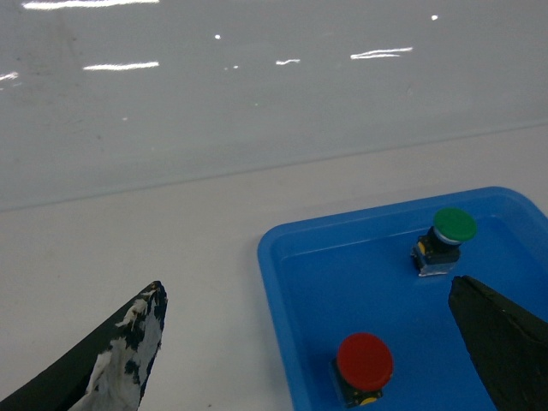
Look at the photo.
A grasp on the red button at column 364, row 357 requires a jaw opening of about 3.7 centimeters.
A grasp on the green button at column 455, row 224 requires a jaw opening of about 3.9 centimeters.
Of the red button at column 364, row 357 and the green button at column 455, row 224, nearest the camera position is the red button.
